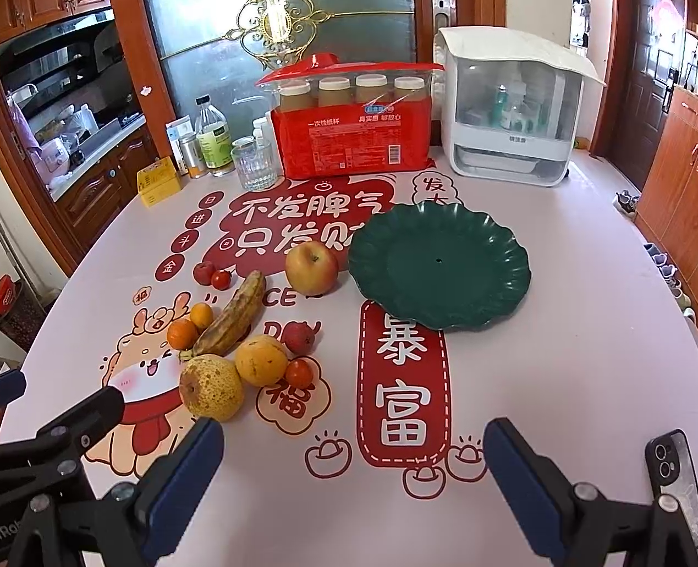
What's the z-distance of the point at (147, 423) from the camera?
Roughly 12 in.
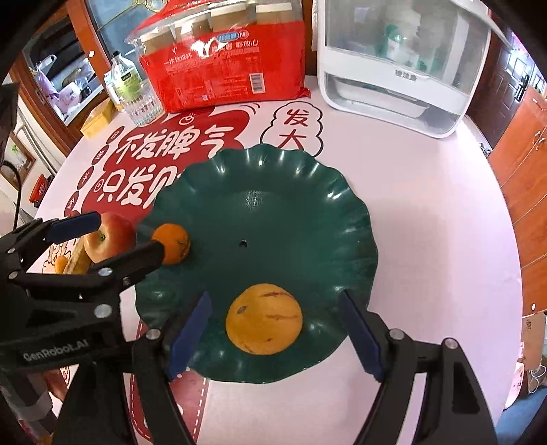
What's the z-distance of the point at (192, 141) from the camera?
Roughly 11 in.
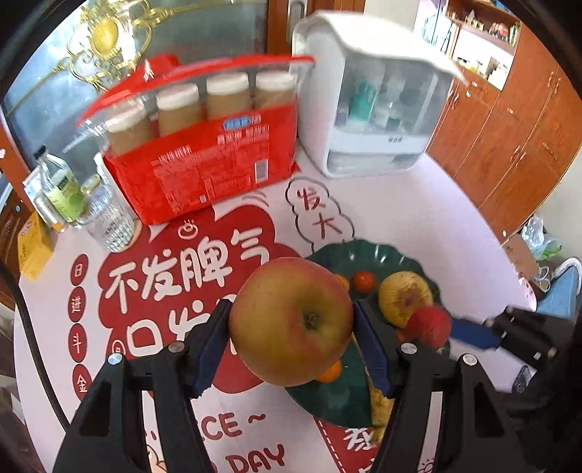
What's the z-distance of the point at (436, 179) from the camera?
Roughly 17 in.
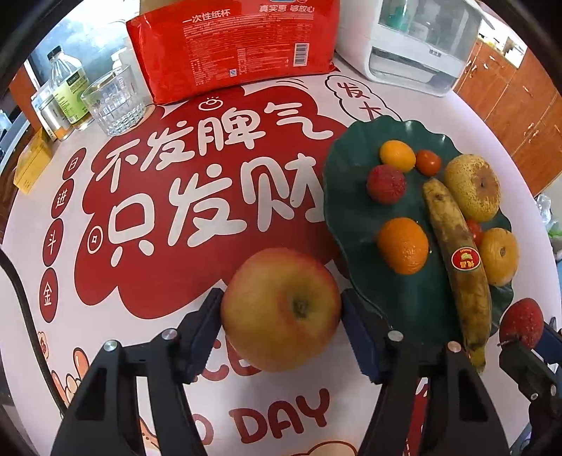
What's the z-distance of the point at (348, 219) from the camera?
Roughly 6 in.
